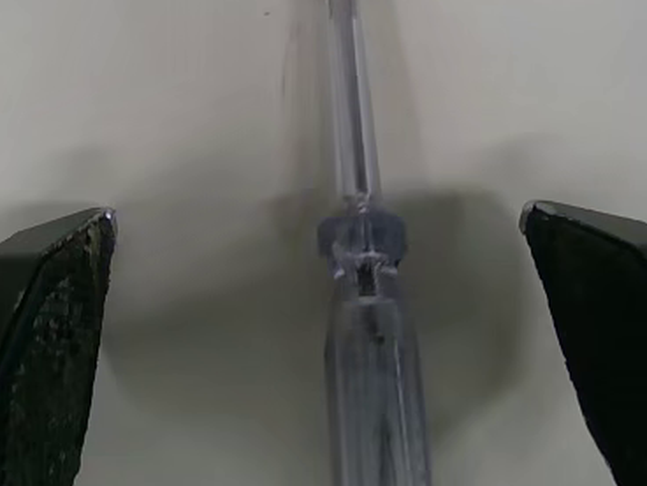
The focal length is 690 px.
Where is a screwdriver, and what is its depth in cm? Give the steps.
Location: (356, 266)
Endpoints: (318, 231), (405, 225)
Size in pixels = sqrt((405 - 318)^2 + (231 - 225)^2) = 87 px
Physical size ≈ 1.3 cm
Distance = focal length * physical size / size in pixels = 690 * 1.3 / 87 = 10.3 cm
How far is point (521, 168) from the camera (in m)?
0.11
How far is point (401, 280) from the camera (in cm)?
10.2
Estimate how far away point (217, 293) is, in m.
0.10
